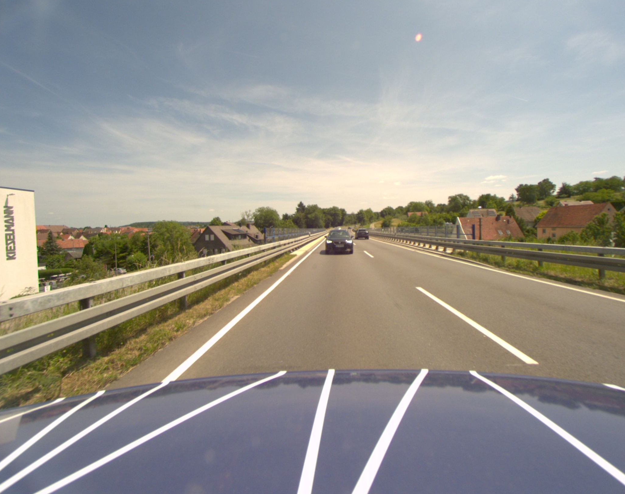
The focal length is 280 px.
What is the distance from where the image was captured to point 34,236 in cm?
4126

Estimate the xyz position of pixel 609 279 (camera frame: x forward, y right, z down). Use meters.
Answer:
(6.87, 7.99, 0.87)

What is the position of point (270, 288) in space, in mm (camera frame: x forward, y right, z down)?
(8135, -1163, 1173)

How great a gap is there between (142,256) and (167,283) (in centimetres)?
8293

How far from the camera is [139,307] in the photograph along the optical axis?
13.2 feet

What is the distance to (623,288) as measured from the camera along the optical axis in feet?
20.3

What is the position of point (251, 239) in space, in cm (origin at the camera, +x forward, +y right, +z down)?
(6903, -1474, -193)

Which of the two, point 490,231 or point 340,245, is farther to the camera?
point 490,231

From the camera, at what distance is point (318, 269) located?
37.3 feet

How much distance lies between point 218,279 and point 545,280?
9179 millimetres

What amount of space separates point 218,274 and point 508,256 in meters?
10.1

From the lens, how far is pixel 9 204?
38339 millimetres

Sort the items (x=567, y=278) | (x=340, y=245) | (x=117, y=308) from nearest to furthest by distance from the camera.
1. (x=117, y=308)
2. (x=567, y=278)
3. (x=340, y=245)

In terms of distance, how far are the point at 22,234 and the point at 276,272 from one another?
4756 cm

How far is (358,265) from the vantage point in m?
12.6

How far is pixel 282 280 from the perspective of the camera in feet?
30.1

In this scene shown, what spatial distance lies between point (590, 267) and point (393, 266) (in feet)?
21.6

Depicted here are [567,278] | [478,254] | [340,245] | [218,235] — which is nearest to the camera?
[567,278]

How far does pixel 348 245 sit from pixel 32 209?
4726 centimetres

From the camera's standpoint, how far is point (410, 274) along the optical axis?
32.7 ft

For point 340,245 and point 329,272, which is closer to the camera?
point 329,272

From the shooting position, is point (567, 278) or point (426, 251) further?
point (426, 251)

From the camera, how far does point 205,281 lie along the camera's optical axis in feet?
19.4
